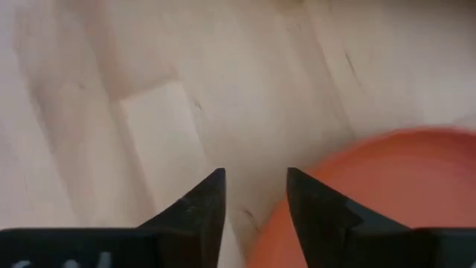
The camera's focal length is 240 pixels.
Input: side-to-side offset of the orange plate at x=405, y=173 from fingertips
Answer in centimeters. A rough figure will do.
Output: 10 to the right
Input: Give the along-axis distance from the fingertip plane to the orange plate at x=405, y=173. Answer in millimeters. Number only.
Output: 43
